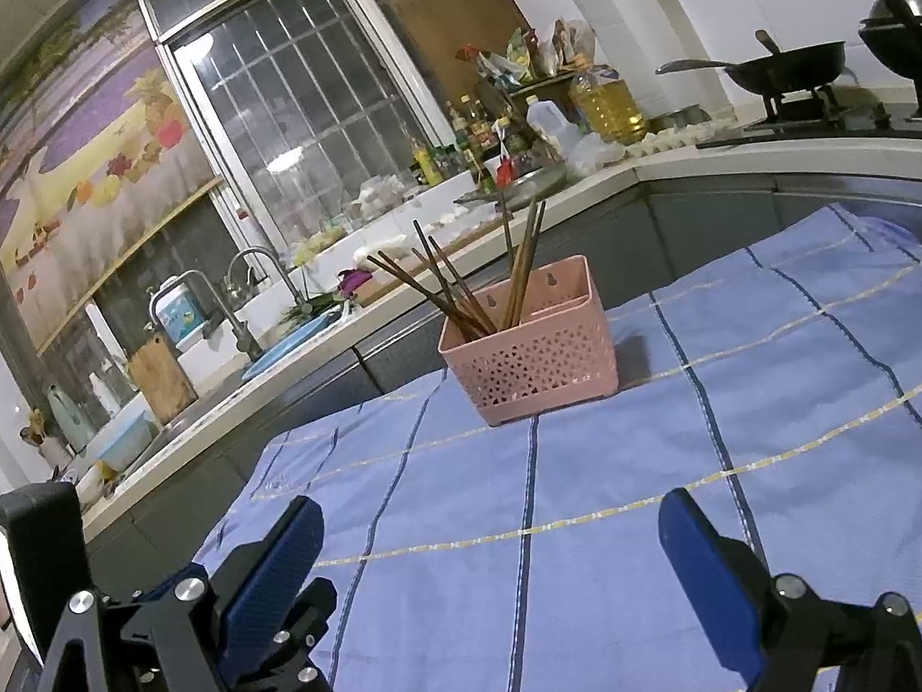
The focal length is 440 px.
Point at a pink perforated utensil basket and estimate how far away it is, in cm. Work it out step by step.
Pixel: (554, 359)
Endpoints: (452, 372), (606, 320)
Span in the image = √((606 - 452)² + (372 - 320)²) = 163 px
Actual span ≈ 16.3 cm
Distance = focal length × actual span / span in the image = 440 × 16.3 / 163 = 44.0 cm
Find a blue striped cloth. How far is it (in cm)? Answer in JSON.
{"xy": [515, 651], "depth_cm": 25.0}
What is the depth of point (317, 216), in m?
1.384
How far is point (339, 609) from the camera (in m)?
0.337
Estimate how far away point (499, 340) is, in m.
0.414
